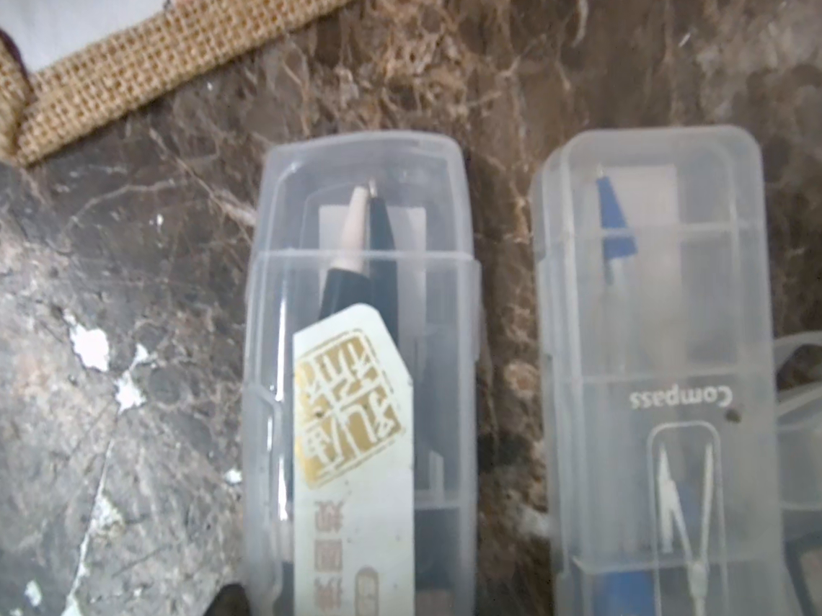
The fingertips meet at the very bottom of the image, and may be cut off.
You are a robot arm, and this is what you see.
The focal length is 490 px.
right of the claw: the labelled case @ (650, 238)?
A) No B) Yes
B)
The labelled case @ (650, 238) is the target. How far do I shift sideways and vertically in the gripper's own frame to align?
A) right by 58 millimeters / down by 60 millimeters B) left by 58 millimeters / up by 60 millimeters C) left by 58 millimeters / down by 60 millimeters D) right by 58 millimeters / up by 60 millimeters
D)
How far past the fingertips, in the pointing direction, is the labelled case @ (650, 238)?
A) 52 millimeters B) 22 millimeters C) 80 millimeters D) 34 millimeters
D)
